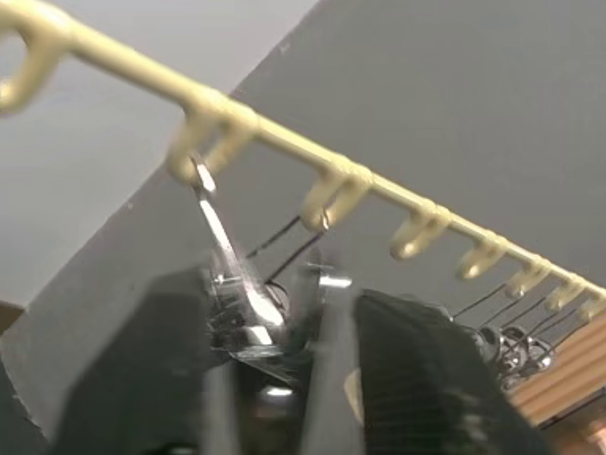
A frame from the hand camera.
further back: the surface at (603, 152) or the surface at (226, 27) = the surface at (226, 27)
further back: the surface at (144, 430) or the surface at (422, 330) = the surface at (422, 330)
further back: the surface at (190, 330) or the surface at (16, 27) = the surface at (16, 27)
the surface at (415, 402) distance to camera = 7.8 centimetres
